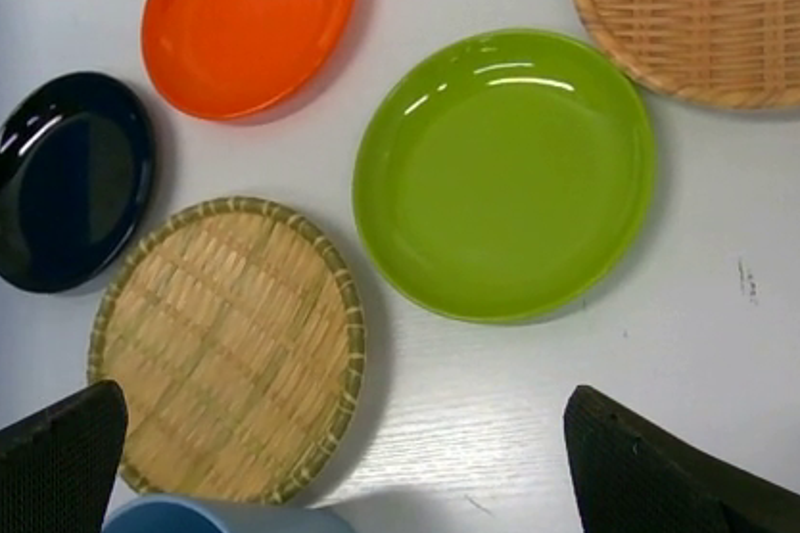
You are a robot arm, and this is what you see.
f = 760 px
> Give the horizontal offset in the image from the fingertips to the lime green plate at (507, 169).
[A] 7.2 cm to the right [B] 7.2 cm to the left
A
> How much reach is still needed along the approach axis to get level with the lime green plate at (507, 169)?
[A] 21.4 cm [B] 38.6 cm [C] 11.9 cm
A
